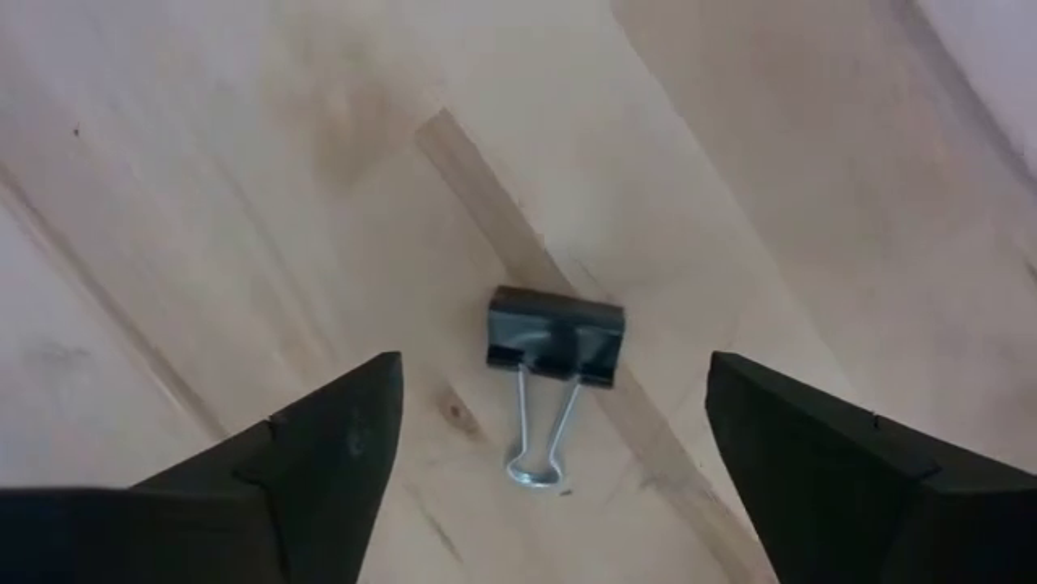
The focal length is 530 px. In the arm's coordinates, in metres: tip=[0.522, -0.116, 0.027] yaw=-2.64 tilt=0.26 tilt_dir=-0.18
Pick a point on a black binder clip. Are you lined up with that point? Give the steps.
Black binder clip: pixel (556, 333)
Spot straight below the gripper: (574, 351)
Offset right in the picture ≈ -0.004 m
Offset up in the picture ≈ 0.005 m
Picture right, in the arm's axes = (cos(yaw), sin(yaw)) = (cos(-2.64), sin(-2.64)) = (-0.877, -0.481)
Picture up, in the arm's axes = (-sin(yaw), cos(yaw)) = (0.481, -0.877)
Move = offset right * picture right + offset up * picture up = -0.004 * (-0.877, -0.481) + 0.005 * (0.481, -0.877) = (0.006, -0.002) m
New position = tip + move = (0.522, -0.116) + (0.006, -0.002) = (0.528, -0.118) m
Distance to move = sqrt(0.006^2 + (-0.002)^2) = 0.006 m
Lined up (within 0.02 m)? 0.006 < 0.02, so yes
